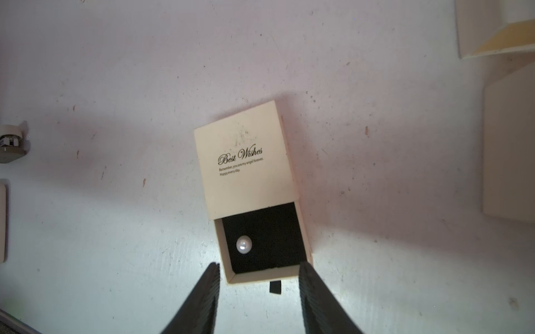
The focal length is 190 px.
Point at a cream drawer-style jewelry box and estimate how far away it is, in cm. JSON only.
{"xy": [251, 194], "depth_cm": 15.8}
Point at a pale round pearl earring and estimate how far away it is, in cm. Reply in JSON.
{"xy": [244, 244], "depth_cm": 16.2}
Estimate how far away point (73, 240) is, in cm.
24.7
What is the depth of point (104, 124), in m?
0.250
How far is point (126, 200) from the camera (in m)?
0.231
